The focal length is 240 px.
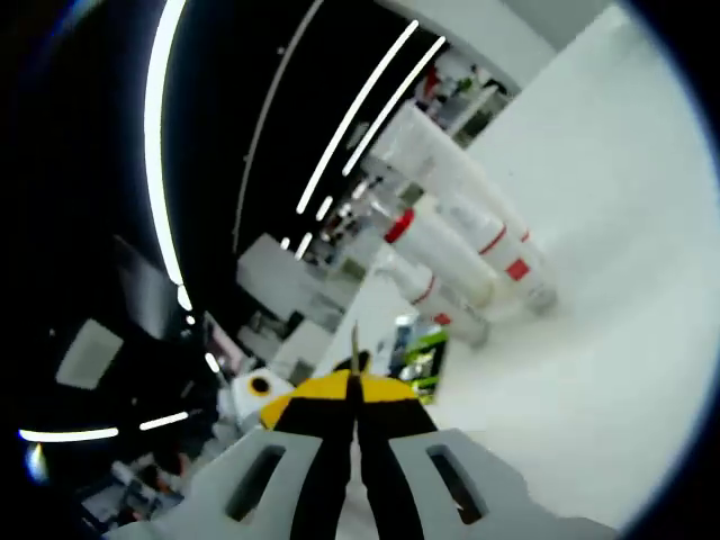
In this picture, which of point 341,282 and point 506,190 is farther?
point 341,282

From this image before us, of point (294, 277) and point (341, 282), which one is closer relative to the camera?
point (341, 282)

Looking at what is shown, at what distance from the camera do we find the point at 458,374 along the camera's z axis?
0.202 meters

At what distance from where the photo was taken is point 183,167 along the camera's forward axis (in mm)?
2084

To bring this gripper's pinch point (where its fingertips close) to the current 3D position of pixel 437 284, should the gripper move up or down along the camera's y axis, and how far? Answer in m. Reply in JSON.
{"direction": "up", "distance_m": 0.042}

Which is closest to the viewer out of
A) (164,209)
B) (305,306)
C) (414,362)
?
(414,362)

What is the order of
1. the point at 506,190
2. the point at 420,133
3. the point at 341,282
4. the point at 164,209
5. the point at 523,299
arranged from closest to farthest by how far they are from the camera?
the point at 420,133
the point at 523,299
the point at 506,190
the point at 164,209
the point at 341,282

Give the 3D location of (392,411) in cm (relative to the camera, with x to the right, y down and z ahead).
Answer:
(1.2, 5.0, 7.4)

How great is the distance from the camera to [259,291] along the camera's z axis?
4396 millimetres

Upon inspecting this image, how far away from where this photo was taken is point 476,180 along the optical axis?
150 millimetres

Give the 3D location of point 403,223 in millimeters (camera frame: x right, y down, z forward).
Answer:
(35, -35, 177)

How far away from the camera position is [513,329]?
17.4 cm

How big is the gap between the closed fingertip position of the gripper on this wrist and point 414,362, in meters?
0.177

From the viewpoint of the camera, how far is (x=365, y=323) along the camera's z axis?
1.929 feet

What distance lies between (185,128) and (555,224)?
2881 millimetres

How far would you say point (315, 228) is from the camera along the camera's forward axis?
5.411 m

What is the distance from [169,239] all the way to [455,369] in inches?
118.07

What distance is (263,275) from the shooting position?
174.88 inches

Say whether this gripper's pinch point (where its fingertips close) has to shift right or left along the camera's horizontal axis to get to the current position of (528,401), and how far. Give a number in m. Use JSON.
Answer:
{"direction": "right", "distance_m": 0.107}

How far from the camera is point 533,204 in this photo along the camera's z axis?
0.241 m

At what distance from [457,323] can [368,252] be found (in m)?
2.914

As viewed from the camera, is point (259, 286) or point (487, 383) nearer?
point (487, 383)

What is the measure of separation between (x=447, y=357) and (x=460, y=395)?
58 millimetres

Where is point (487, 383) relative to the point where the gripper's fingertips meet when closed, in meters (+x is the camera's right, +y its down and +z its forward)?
(0.098, 0.040, 0.035)

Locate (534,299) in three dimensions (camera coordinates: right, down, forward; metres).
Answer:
(0.152, 0.026, 0.162)

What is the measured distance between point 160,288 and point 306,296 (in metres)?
3.829

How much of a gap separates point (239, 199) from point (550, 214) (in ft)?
13.296
